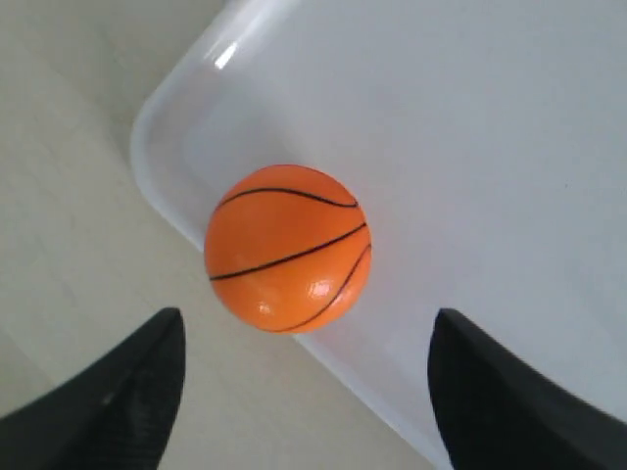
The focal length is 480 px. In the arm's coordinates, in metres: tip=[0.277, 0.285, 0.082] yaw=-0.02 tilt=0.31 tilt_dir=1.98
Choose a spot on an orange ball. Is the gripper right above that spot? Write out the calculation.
Orange ball: at (288, 239)
Where the gripper would land: (320, 312)
Offset right in the picture ~ -0.010 m
Offset up in the picture ~ 0.023 m
Picture right, in the arm's axes = (cos(yaw), sin(yaw)) = (cos(-0.02), sin(-0.02)) = (1.000, -0.020)
Picture up, in the arm's axes = (-sin(yaw), cos(yaw)) = (0.020, 1.000)
Move = offset right * picture right + offset up * picture up = -0.010 * (1.000, -0.020) + 0.023 * (0.020, 1.000) = (-0.010, 0.023) m
Goal = tip + move = (0.277, 0.285) + (-0.010, 0.023) = (0.267, 0.308) m
Distance to move = sqrt((-0.010)**2 + 0.023**2) = 0.025 m
Lined up (within 0.02 m)? 0.025 >= 0.02, so no
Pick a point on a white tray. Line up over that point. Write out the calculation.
White tray: at (471, 119)
Where the gripper would land: (320, 312)
Offset right in the picture ~ 0.053 m
Offset up in the picture ~ 0.066 m
Picture right, in the arm's axes = (cos(yaw), sin(yaw)) = (cos(-0.02), sin(-0.02)) = (1.000, -0.020)
Picture up, in the arm's axes = (-sin(yaw), cos(yaw)) = (0.020, 1.000)
Move = offset right * picture right + offset up * picture up = 0.053 * (1.000, -0.020) + 0.066 * (0.020, 1.000) = (0.054, 0.065) m
Goal = tip + move = (0.277, 0.285) + (0.054, 0.065) = (0.331, 0.350) m
Distance to move = sqrt(0.054**2 + 0.065**2) = 0.085 m
Lined up before the move (within 0.02 m)? 0.085 >= 0.02, so no
